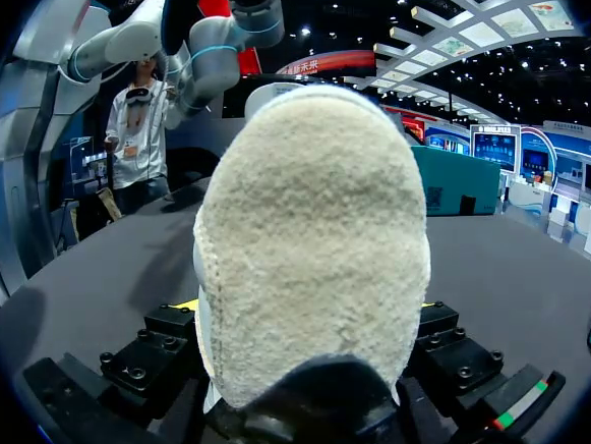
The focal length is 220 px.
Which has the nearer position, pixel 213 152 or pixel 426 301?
pixel 426 301

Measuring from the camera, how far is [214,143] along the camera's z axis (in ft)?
7.851

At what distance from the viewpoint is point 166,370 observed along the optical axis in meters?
0.044

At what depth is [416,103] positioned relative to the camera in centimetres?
487.9

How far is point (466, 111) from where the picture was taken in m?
4.519

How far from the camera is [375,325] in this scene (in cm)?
4.4

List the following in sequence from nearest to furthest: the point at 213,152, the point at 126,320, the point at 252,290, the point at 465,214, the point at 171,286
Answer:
1. the point at 252,290
2. the point at 126,320
3. the point at 171,286
4. the point at 465,214
5. the point at 213,152

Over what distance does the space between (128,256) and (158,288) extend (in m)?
0.100

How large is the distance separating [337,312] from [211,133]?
2.776 metres

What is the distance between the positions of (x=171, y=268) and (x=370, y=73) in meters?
5.706

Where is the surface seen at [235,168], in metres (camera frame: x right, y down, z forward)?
(-0.014, -0.013, 0.049)

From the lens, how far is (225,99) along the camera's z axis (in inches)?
90.36

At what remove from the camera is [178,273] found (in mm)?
193

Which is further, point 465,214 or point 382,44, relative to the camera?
point 382,44

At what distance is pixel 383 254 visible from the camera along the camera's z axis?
47 mm

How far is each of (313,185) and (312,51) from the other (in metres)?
5.522

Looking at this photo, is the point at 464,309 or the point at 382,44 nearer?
the point at 464,309

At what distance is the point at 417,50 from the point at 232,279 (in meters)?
6.003

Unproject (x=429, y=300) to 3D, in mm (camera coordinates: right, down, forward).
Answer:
(114, 68, 149)

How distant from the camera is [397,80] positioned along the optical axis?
4.686 metres

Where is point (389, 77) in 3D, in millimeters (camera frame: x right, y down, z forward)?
(2623, -4044, 4659)

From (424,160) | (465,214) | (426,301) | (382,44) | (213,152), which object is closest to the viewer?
(426,301)

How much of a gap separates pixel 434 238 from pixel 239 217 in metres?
0.320
